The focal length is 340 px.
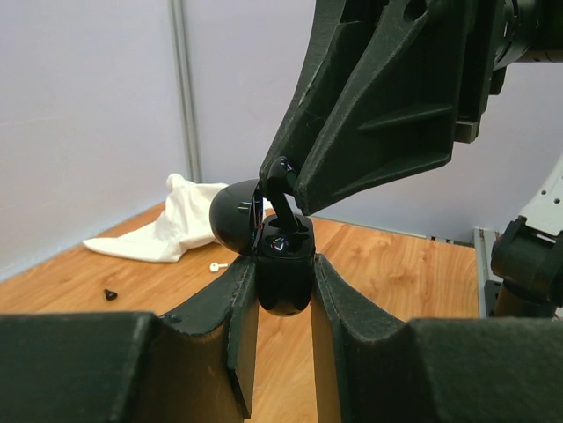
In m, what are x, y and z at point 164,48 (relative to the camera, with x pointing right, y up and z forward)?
(-0.292, 0.393, 0.810)

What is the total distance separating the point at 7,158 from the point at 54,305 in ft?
0.848

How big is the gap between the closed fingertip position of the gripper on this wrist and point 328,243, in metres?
0.535

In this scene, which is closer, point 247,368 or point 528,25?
point 247,368

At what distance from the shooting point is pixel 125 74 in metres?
0.727

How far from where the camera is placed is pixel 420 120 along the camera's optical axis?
0.457ft

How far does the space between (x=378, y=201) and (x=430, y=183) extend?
0.395 ft

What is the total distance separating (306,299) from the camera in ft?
0.390

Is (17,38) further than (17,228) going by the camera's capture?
No

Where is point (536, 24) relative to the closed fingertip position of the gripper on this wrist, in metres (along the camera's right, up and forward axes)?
(0.150, 0.132, 0.054)

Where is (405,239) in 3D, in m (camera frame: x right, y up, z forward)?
(0.238, -0.050, 0.692)

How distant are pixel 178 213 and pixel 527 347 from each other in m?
0.658

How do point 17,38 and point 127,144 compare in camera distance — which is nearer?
point 17,38

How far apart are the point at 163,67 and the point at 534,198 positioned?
0.795 metres

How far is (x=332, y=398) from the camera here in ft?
0.226

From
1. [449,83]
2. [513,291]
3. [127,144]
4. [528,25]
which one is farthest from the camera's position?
[127,144]

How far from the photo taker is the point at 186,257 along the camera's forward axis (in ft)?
2.056

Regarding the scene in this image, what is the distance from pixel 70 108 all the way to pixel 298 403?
638mm

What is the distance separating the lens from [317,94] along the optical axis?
0.454ft

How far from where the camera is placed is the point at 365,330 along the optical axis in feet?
0.221

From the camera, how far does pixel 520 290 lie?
417mm

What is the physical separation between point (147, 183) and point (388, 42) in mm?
817

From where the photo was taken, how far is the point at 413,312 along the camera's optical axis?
1.619 feet

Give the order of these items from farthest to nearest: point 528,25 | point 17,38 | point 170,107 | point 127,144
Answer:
point 170,107, point 127,144, point 17,38, point 528,25

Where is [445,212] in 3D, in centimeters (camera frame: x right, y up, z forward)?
(34.7, 0.4, 74.8)

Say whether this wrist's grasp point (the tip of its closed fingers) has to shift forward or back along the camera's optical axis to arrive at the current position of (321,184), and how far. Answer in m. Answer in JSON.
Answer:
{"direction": "back", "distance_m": 0.026}

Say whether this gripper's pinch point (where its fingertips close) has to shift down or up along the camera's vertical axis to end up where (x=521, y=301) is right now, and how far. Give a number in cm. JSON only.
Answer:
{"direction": "down", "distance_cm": 8.9}
